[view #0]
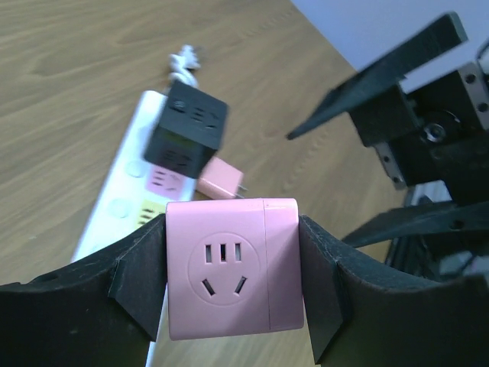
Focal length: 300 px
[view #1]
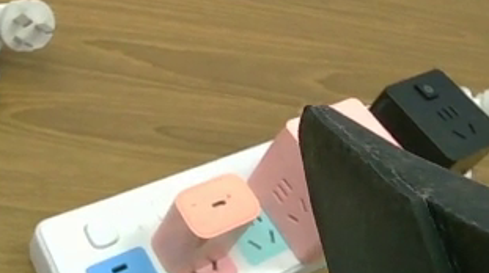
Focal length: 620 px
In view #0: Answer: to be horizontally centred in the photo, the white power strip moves right.
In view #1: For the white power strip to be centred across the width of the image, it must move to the right.
